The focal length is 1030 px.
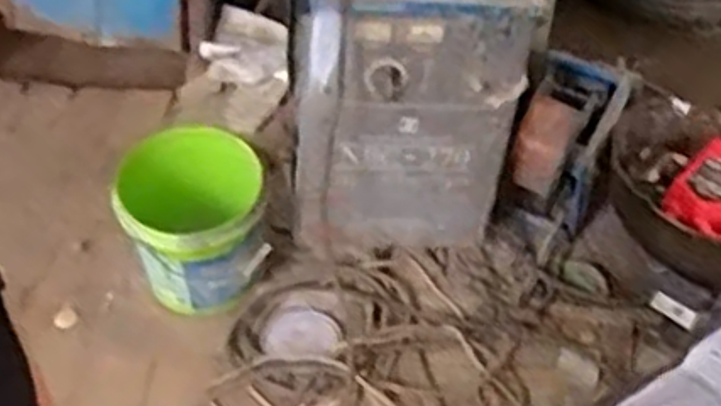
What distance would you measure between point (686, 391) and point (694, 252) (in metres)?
1.26

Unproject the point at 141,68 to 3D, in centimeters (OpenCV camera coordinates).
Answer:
(-51.0, -31.3, 240.0)

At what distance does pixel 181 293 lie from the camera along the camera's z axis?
73.44 inches

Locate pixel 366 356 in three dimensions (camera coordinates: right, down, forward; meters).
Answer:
(0.011, 0.265, 1.810)

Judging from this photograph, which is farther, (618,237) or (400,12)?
(618,237)

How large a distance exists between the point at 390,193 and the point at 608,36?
126.5cm

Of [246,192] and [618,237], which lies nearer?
[246,192]

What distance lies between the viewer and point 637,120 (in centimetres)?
218.6

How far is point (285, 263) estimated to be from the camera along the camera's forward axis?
6.461 feet

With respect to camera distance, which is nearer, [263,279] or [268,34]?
[263,279]

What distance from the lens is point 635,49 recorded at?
2.84m

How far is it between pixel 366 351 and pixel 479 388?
0.673 ft

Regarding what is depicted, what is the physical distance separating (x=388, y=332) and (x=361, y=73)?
0.49 metres

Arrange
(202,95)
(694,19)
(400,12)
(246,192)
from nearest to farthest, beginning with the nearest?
(400,12) → (246,192) → (202,95) → (694,19)

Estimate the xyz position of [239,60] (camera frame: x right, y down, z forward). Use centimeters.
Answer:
(-27.9, -33.0, 237.4)

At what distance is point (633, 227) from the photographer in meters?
1.95

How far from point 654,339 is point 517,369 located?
0.851 ft

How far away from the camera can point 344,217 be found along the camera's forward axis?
1876mm

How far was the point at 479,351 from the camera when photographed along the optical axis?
1.85 meters

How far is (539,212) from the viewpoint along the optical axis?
2.00m

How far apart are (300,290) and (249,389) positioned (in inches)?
9.42

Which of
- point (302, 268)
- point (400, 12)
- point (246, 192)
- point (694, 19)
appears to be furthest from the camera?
point (694, 19)

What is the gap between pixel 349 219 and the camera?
74.03 inches
